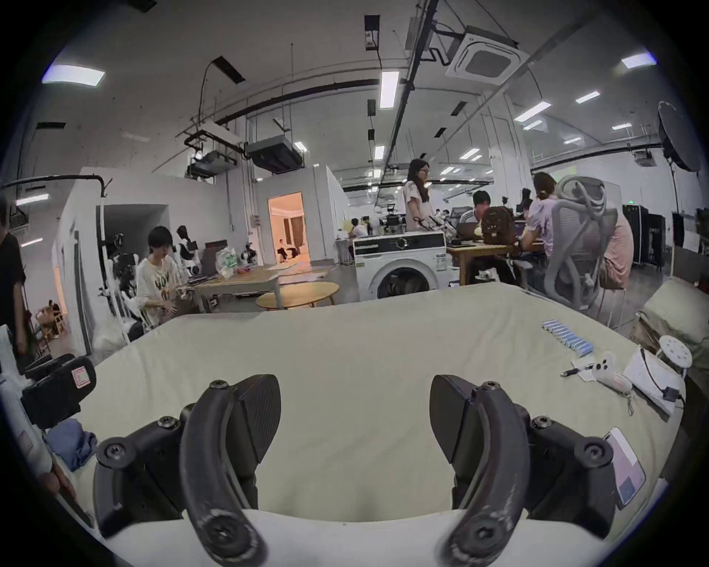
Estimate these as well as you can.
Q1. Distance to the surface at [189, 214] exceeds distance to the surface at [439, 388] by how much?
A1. I'd say 3.86 m.

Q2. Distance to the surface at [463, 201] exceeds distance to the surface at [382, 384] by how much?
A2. I'd say 6.16 m.

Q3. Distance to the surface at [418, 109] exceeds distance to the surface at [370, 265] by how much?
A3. I'd say 3.76 m.

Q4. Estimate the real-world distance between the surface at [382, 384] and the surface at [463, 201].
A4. Roughly 7.95 m in a straight line.

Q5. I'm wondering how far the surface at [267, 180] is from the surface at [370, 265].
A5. ~5.96 m

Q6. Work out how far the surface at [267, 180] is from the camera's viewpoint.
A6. 5.59 m.

